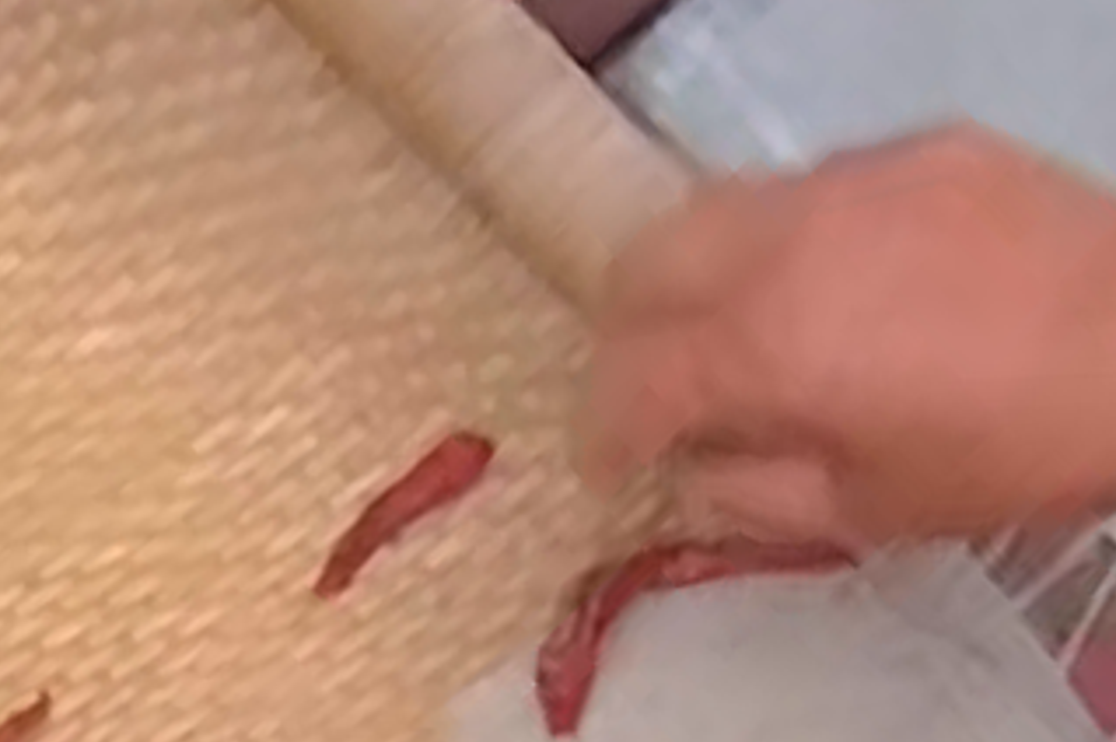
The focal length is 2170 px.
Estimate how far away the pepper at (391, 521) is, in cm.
54.7
